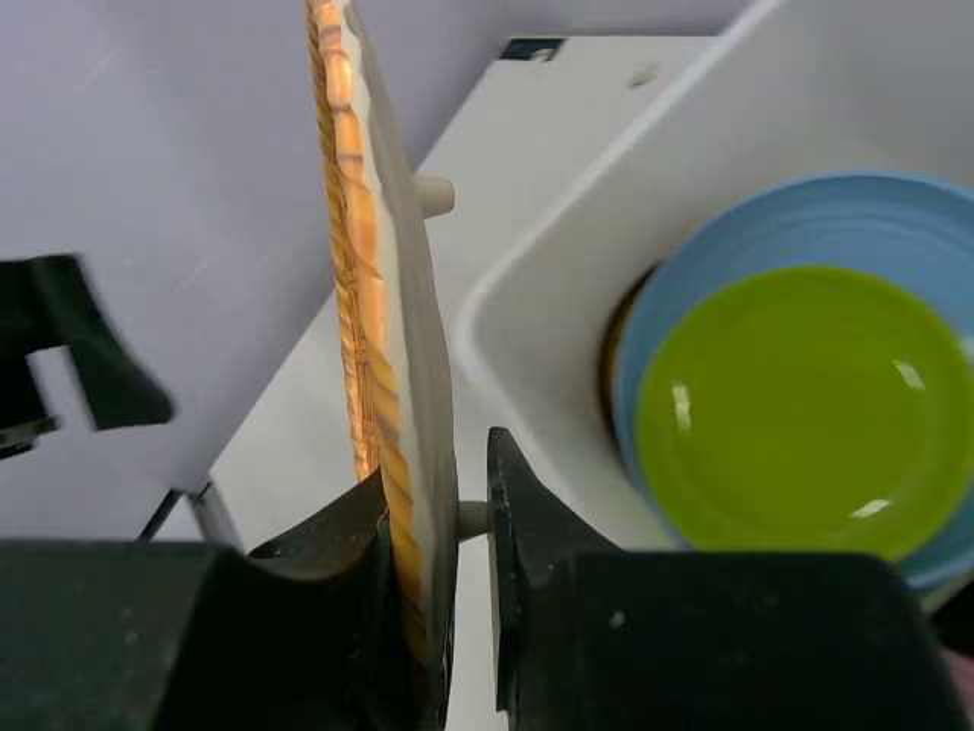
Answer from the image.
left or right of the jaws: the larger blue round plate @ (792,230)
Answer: right
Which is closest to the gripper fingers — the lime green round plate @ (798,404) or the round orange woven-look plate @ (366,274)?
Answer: the round orange woven-look plate
